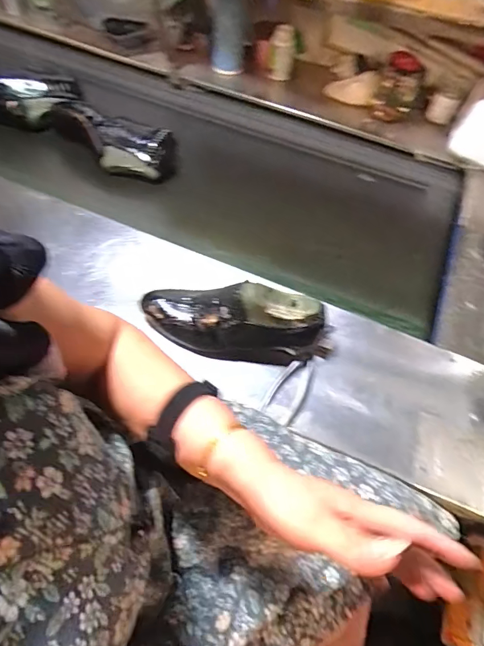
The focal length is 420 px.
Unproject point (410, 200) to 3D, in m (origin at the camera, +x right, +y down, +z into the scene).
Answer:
(0.364, -0.264, 0.904)

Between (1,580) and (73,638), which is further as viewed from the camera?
(73,638)

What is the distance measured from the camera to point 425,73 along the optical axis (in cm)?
95.4

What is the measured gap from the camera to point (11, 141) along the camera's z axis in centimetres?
89.4

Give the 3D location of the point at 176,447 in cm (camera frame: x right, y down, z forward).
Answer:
(-5.6, 10.6, 35.5)

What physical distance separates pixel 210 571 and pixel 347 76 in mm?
1086

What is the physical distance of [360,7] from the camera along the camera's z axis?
738 millimetres

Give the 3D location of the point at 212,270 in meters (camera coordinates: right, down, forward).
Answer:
(-0.049, -0.087, 0.694)

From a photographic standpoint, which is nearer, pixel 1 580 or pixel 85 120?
pixel 1 580

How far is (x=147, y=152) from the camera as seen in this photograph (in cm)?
82.0

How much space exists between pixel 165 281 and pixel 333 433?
1.125 ft

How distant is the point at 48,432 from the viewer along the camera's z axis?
24.4 cm

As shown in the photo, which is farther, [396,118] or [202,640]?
[396,118]

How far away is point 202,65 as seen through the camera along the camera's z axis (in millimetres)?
1008

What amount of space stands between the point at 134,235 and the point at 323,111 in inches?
23.31

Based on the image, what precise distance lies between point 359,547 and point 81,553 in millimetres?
173

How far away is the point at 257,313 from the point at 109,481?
1.084ft

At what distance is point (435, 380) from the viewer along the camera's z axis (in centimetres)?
63.8

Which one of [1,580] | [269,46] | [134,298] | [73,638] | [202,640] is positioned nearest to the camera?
[1,580]

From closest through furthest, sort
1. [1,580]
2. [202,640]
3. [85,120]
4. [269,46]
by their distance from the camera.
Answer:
[1,580]
[202,640]
[85,120]
[269,46]

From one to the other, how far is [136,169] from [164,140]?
0.258 ft

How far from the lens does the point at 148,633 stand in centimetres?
41.0

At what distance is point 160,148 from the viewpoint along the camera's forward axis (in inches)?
32.30
